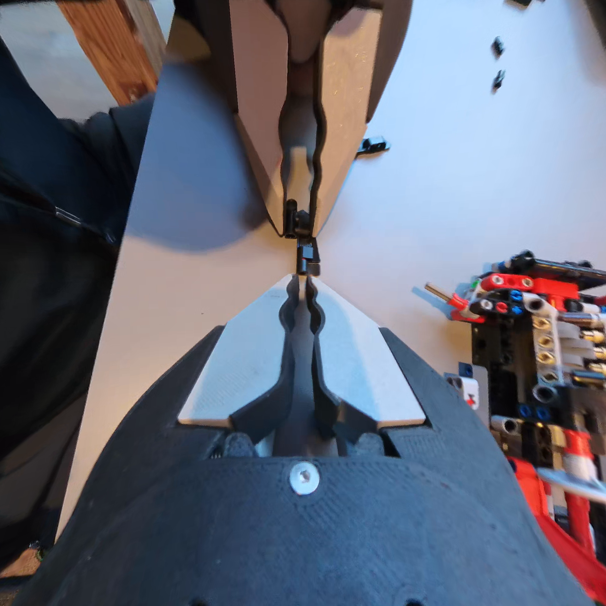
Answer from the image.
Q: Find the distance between pixel (452, 363) and the connector at (295, 221). (Unit: centimeters)
A: 12.8cm.
Q: Camera distance of pixel (465, 222)? (Unit: centimeters)
A: 17.6cm.
Q: what depth is the connector at (295, 221) at
(Unit: centimeters)
A: 16.2cm.
Q: does pixel (322, 41) exceed 6.3cm in distance from the camera
A: Yes.
Q: depth of pixel (308, 349)
(Unit: centimeters)
A: 14.8cm.
Q: Estimate the distance from the camera to pixel (120, 294). (Unit: centimeters)
A: 15.2cm.
